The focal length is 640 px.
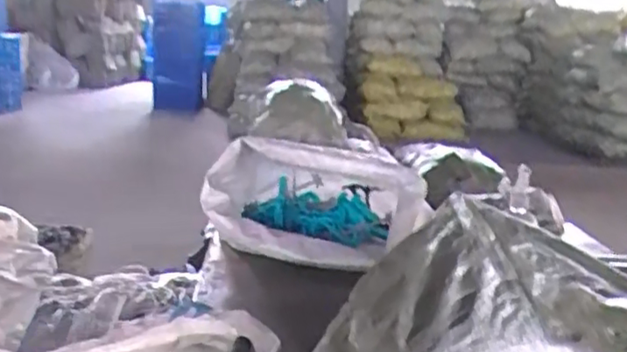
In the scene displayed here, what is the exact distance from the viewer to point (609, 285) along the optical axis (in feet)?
2.152

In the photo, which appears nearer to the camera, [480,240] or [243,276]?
[480,240]

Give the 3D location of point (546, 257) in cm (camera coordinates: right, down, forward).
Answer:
(26.5, 9.3, 72.6)

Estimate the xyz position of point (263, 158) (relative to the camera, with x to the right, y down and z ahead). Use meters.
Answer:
(-0.091, -0.033, 1.159)

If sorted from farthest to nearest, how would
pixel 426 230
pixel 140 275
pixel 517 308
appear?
pixel 140 275, pixel 426 230, pixel 517 308

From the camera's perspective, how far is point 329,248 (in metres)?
1.110

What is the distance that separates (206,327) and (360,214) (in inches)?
19.38

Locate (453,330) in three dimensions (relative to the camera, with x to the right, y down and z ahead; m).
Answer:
(0.149, 0.165, 0.681)

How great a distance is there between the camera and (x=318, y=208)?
1.280 meters

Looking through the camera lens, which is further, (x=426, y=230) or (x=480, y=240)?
(x=426, y=230)

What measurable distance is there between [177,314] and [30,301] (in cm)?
61.3

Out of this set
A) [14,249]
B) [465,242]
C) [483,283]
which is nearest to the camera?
[483,283]

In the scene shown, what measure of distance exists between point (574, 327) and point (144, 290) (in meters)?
1.034

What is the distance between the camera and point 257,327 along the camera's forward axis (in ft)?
2.597

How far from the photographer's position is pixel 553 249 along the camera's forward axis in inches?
28.98

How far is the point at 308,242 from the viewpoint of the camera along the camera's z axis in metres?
1.119

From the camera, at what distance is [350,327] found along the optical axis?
810 millimetres

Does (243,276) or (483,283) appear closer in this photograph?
(483,283)

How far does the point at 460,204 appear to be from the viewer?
2.993 feet

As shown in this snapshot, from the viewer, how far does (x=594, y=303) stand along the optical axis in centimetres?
61.3

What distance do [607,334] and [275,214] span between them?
724 mm

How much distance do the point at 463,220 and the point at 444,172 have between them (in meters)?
1.960

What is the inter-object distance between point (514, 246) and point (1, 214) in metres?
1.133
